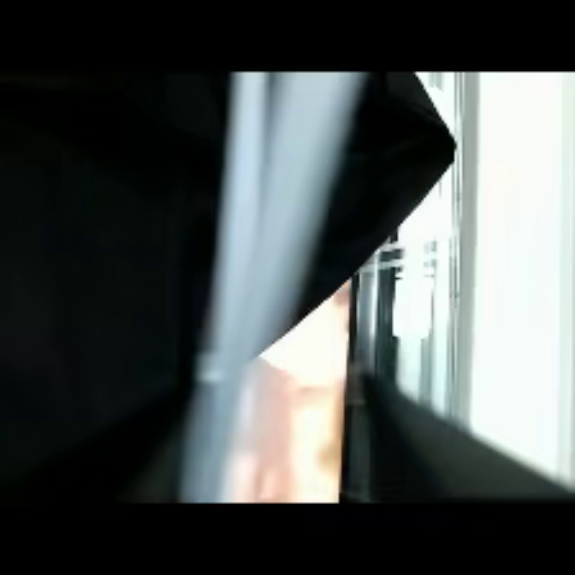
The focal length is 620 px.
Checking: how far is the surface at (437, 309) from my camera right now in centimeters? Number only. 34.5
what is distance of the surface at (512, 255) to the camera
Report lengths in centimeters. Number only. 36.6
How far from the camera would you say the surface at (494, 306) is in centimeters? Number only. 36.0
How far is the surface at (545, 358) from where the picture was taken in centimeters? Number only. 36.9
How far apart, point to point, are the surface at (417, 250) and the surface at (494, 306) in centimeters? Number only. 6.1
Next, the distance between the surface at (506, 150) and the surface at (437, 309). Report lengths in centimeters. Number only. 10.8
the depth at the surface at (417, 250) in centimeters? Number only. 34.2
